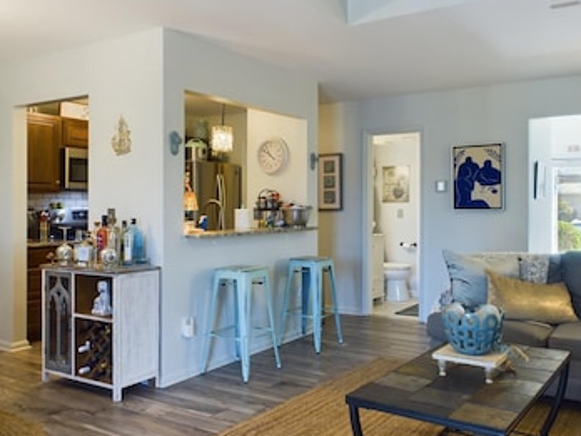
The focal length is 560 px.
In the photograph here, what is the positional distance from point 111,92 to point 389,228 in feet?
15.0

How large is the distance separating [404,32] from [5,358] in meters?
3.85

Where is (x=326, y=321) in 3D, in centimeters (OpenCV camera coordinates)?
(38, 108, 579)

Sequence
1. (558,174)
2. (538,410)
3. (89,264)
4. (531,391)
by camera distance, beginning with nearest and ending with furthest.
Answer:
1. (531,391)
2. (538,410)
3. (89,264)
4. (558,174)

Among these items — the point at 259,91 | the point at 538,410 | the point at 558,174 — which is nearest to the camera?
the point at 538,410

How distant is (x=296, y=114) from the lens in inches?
198

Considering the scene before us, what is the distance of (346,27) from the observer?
370 centimetres

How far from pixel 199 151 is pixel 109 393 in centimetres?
325

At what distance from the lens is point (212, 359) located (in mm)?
4121

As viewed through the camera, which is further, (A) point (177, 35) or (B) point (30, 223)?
(B) point (30, 223)

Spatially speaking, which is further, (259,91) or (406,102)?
(406,102)

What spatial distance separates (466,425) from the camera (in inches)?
71.1

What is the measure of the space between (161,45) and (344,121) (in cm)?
293

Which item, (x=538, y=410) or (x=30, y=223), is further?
(x=30, y=223)

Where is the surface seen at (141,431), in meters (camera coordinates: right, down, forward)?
(-0.77, 1.11, 2.95)

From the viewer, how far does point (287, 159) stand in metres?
5.36

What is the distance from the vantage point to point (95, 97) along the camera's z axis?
4.09 meters

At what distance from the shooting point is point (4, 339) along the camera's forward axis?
474cm

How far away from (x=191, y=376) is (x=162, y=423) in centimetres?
83

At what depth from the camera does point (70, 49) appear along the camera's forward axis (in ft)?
14.0

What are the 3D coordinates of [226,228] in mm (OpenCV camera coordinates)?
(-744, 117, 6614)

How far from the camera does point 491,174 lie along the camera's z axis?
5385mm

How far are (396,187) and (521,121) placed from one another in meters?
2.52
